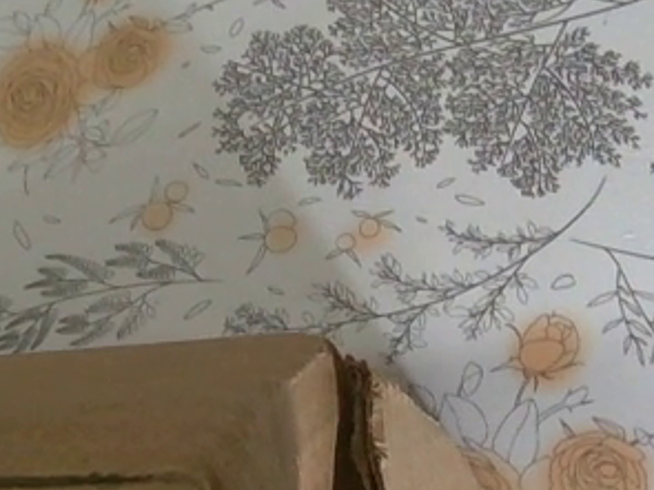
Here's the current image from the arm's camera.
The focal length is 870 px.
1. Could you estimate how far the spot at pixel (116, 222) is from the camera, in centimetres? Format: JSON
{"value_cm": 31.1}
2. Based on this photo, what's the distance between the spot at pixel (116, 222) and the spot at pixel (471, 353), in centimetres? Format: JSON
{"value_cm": 13.4}
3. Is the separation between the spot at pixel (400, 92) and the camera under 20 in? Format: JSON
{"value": true}
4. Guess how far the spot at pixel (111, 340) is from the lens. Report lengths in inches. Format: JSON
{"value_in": 11.8}
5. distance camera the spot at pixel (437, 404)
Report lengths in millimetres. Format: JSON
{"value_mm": 267}
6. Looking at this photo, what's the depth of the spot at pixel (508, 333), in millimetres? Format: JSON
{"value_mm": 267}
